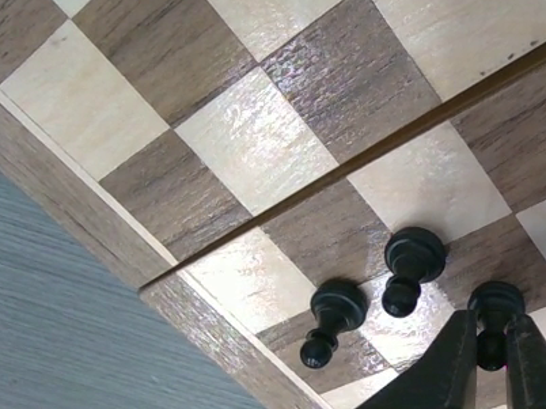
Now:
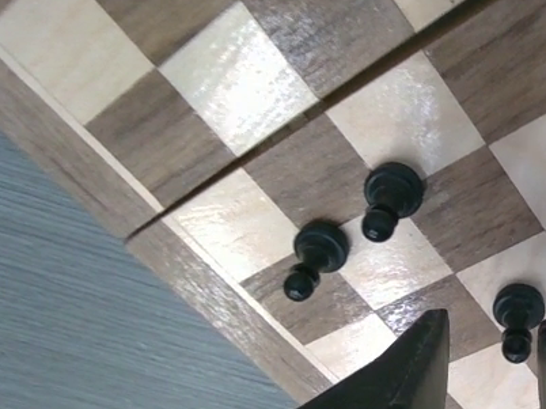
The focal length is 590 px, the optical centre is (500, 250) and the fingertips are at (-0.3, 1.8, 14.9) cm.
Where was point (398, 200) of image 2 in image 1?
[420, 269]
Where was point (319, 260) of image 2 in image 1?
[337, 323]
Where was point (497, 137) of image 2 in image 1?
[525, 206]
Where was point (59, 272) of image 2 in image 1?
[71, 307]
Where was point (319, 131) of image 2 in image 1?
[340, 194]
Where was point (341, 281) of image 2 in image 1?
[359, 338]
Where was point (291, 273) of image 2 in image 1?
[308, 339]
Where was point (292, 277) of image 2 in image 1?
[309, 344]
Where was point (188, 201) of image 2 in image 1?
[202, 257]
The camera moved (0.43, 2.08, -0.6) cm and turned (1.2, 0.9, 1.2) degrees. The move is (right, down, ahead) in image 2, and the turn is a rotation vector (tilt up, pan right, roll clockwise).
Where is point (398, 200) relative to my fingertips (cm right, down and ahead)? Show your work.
Match in image 1: (420, 269)
Lens distortion: small
Without the rotation = (420, 269) rotated by (-1.2, -0.9, -1.2) degrees = (411, 283)
Disparity in y = 283 - 200 = 83 px
Pixels from centre = 283 - 250 = 33 px
Depth = (focal length * move down - pixels from centre * move ahead) / disparity = (590 * 2.08 - 33 * (-0.6)) / 83 = (1227.2 - (-19.8)) / 83 = 1247 / 83 = 15.0 cm
Right of the camera = (x - centre x) * depth / focal length = (398 - 500) * 15.0 / 590 = -2.6 cm
Down from the camera = (y - centre y) * depth / focal length = (200 - 250) * 15.0 / 590 = -1.3 cm
Offset = (right, down, depth) - fingertips = (-2.6, -1.3, 15.0) - (-0.3, 1.8, 14.9) = (-2.3, -3.1, 0.1) cm
Between the fingers? no
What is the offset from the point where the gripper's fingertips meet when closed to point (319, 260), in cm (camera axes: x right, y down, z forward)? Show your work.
Match in image 1: (337, 323)
Lens distortion: small
Without the rotation = (337, 323) rotated by (-1.2, -0.9, -1.2) degrees = (328, 339)
Disparity in y = 339 - 260 = 79 px
Pixels from centre = 339 - 250 = 89 px
Depth = (focal length * move down - pixels from centre * move ahead) / disparity = (590 * 2.08 - 89 * (-0.6)) / 79 = (1227.2 - (-53.4)) / 79 = 1280.6 / 79 = 16.2 cm
Right of the camera = (x - centre x) * depth / focal length = (319 - 500) * 16.2 / 590 = -5.0 cm
Down from the camera = (y - centre y) * depth / focal length = (260 - 250) * 16.2 / 590 = 0.3 cm
Offset = (right, down, depth) - fingertips = (-5.0, 0.3, 16.2) - (-0.3, 1.8, 14.9) = (-4.7, -1.5, 1.3) cm
Between the fingers? no
